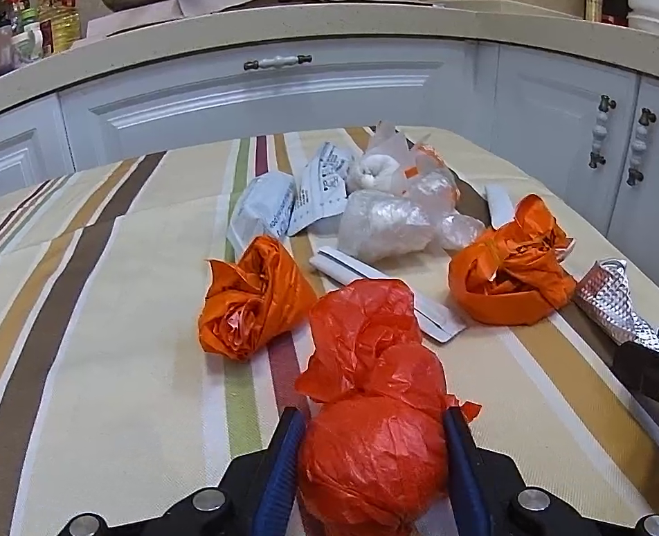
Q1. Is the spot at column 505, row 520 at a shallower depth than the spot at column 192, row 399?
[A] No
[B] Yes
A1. B

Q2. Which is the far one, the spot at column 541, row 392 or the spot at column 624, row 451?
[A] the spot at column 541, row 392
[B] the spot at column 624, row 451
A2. A

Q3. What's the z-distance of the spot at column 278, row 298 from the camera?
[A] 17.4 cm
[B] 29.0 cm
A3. A

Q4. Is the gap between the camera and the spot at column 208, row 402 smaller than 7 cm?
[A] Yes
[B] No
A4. B

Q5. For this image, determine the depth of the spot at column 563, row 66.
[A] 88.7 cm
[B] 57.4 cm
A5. B

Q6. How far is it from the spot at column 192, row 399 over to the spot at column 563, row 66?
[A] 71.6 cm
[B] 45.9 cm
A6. A

